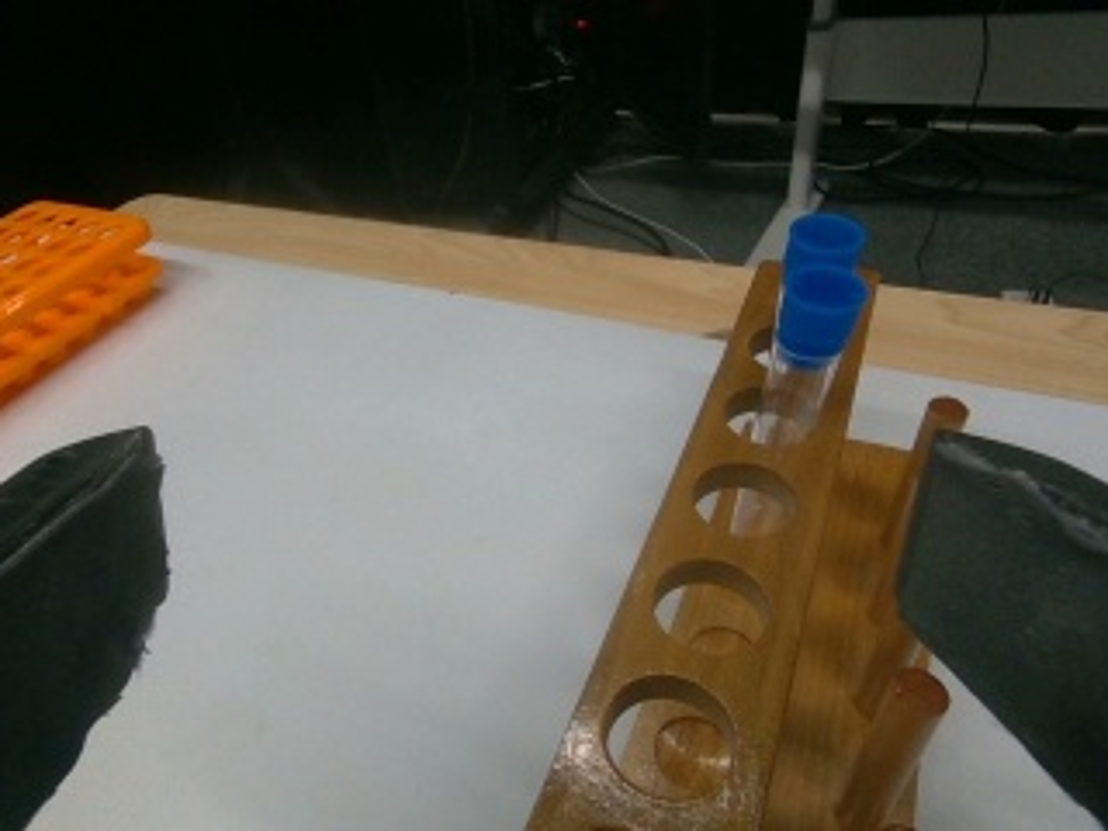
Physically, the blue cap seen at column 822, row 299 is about 2.1 cm in length.
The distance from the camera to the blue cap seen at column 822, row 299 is 16.2 cm.
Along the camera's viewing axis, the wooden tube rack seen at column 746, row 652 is 14.3 cm out.
